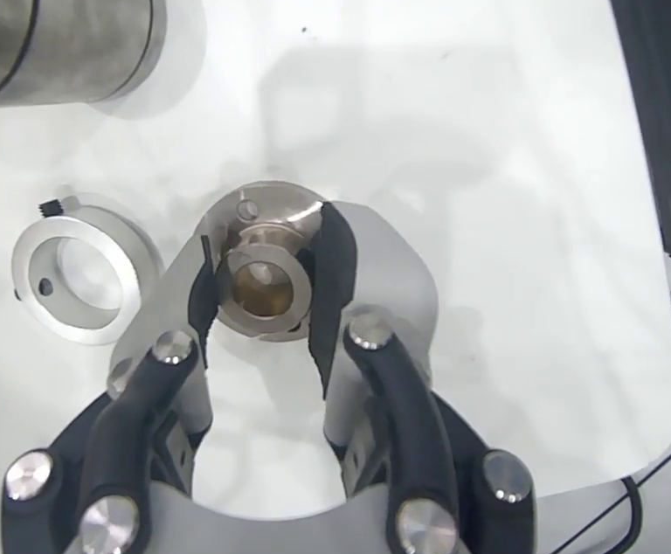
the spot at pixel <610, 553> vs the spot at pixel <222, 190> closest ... The spot at pixel <222, 190>.
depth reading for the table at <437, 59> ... 115 mm.
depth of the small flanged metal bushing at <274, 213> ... 122 mm.
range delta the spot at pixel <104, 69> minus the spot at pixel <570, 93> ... -23 mm.
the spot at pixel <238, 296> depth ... 115 mm.
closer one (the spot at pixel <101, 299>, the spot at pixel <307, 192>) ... The spot at pixel <307, 192>.
